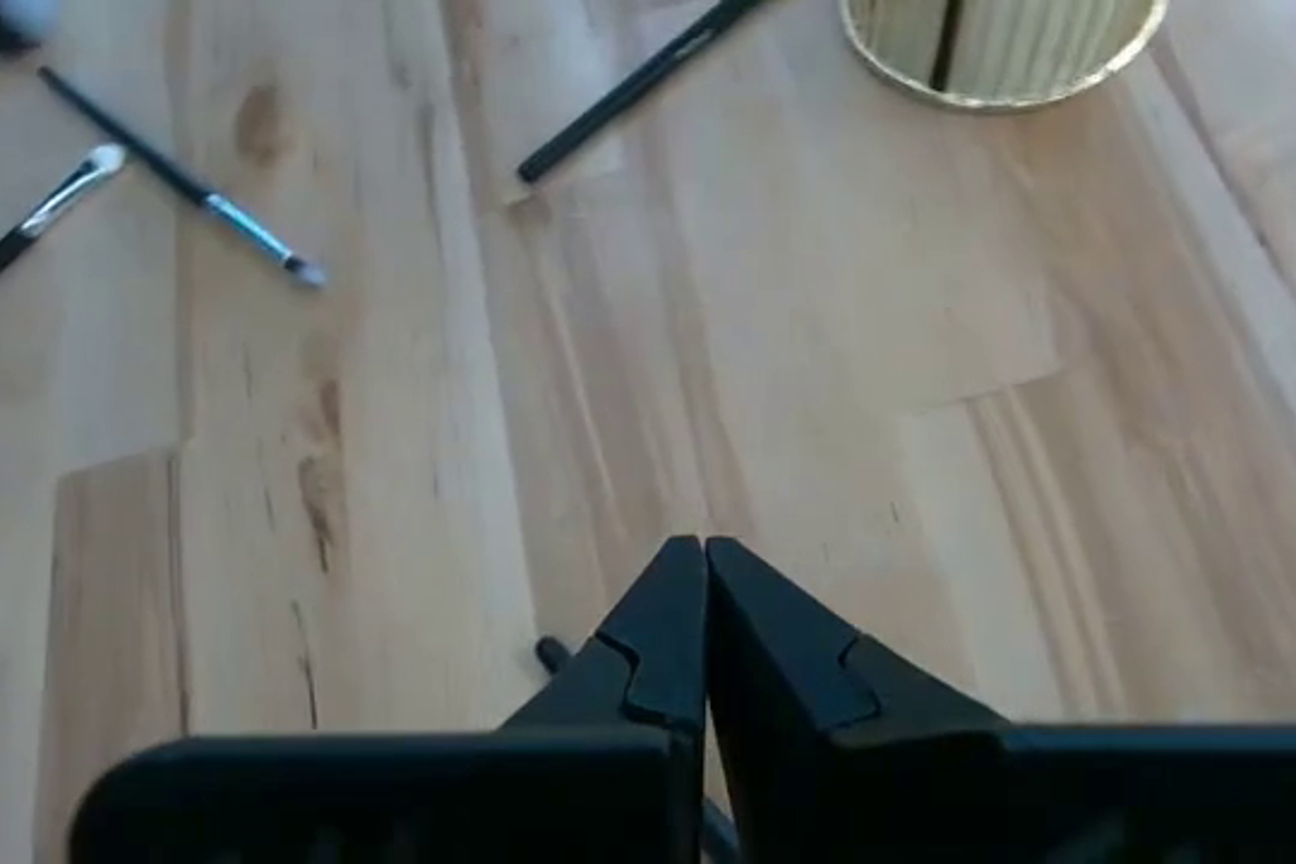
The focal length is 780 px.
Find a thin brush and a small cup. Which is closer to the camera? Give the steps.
Thin brush: at (195, 190), depth ≈ 23.5 cm
Small cup: at (990, 56), depth ≈ 18.3 cm
Depths: 18.3 < 23.5
Answer: small cup
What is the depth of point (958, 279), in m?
0.180
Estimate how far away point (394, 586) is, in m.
0.184
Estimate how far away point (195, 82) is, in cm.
25.4
